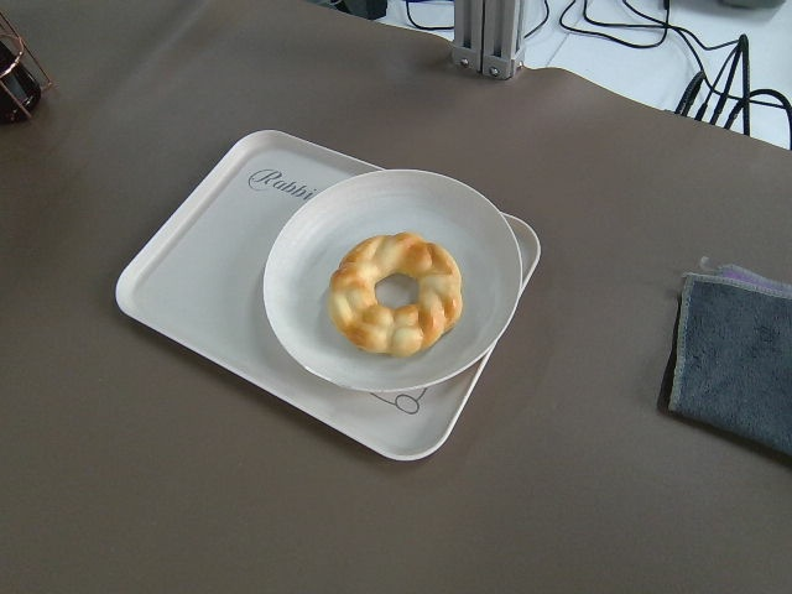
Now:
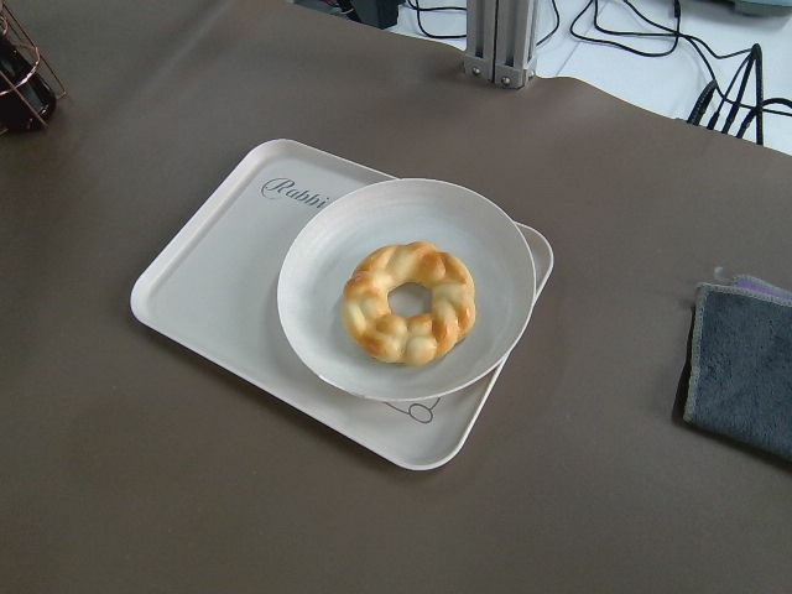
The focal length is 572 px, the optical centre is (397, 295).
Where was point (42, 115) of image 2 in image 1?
[26, 106]
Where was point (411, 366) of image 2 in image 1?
[397, 357]
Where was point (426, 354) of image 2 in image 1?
[412, 345]
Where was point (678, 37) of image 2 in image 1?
[667, 29]
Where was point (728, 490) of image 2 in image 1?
[712, 479]
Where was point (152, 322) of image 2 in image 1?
[137, 314]
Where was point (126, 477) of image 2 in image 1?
[111, 469]
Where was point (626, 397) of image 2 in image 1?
[612, 387]
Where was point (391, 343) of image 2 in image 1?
[377, 334]
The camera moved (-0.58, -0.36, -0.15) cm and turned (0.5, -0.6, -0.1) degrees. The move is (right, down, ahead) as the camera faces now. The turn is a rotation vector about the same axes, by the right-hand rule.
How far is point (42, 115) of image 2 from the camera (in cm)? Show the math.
Same point in image 1: (26, 106)
Lens distortion: small
With the camera's turn undone = (26, 106) rotated by (-0.5, 0.6, 0.1) degrees = (36, 112)
Disparity in x = 36 - 42 = -6 px, too small to triangulate
Depth by eye: about 61.2 cm
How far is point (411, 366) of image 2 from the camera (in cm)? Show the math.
Same point in image 1: (397, 357)
Lens distortion: small
With the camera's turn undone = (397, 357) rotated by (-0.5, 0.6, 0.1) degrees = (403, 362)
Disparity in x = 403 - 411 = -8 px, too small to triangulate
Depth by eye: about 42.6 cm
